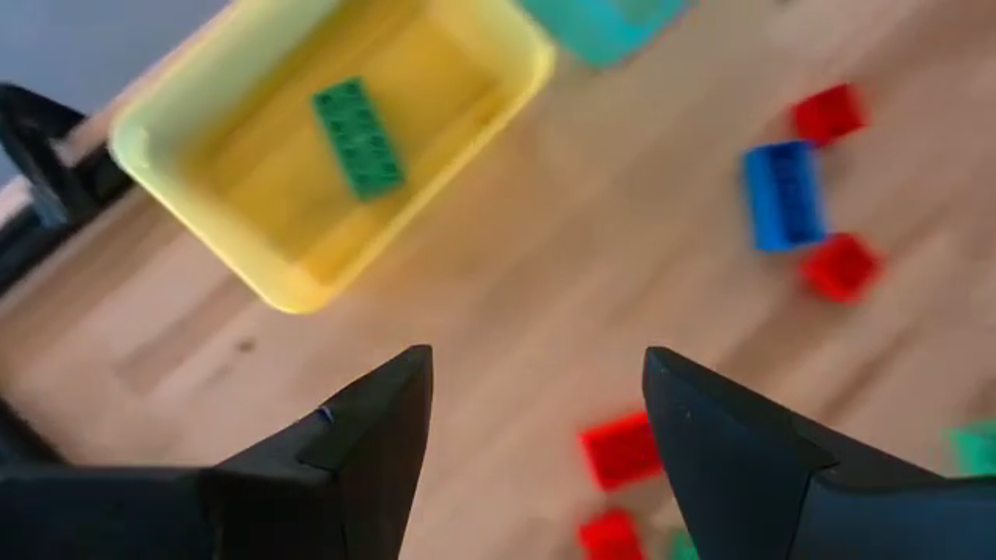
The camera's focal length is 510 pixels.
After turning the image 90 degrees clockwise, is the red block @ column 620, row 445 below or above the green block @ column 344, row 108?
Below.
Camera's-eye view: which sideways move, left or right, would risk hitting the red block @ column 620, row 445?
Right.
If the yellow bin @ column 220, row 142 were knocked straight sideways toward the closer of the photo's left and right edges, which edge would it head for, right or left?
Left.
